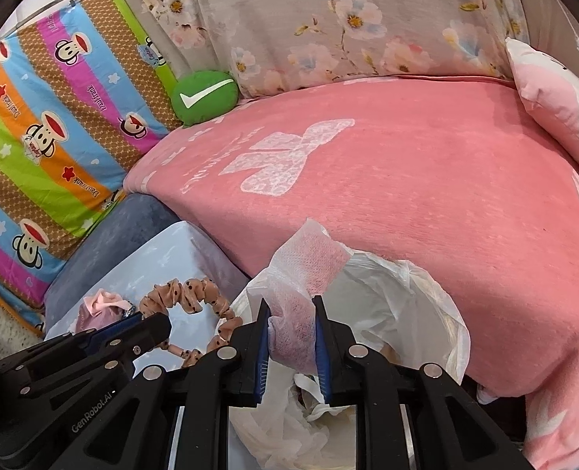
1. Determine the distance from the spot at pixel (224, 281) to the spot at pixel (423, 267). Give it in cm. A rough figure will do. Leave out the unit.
36
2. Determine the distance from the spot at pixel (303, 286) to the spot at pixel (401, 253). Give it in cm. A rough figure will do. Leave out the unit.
16
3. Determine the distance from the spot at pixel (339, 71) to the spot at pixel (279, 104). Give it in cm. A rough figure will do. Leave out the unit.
26
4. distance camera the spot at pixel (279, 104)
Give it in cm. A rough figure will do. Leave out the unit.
78
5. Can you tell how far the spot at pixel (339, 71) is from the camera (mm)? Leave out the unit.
742
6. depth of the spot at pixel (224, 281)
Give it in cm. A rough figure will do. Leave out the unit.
46
